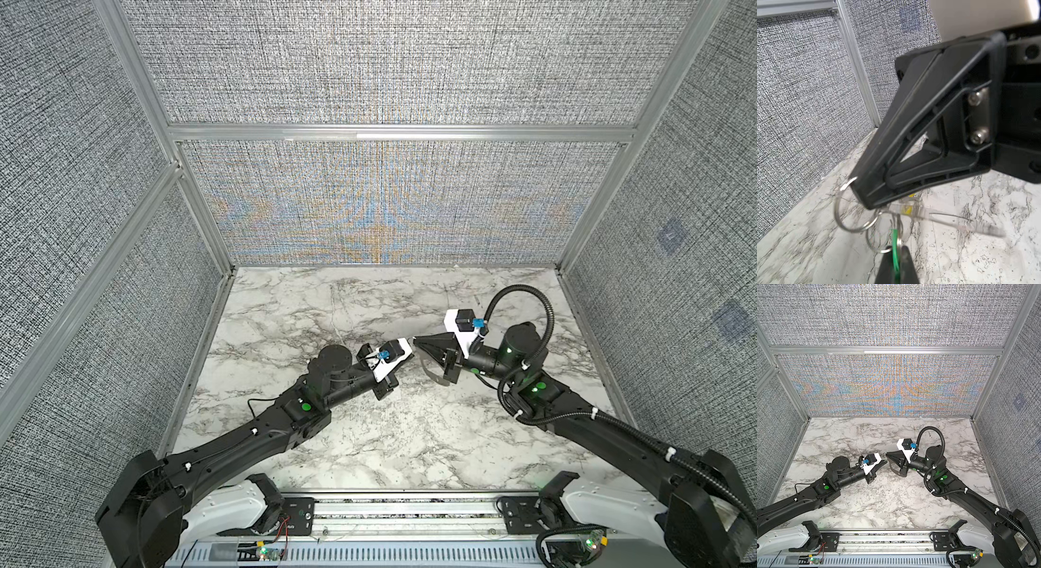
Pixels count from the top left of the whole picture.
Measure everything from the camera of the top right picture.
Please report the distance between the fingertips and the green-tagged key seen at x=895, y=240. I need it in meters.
0.010 meters

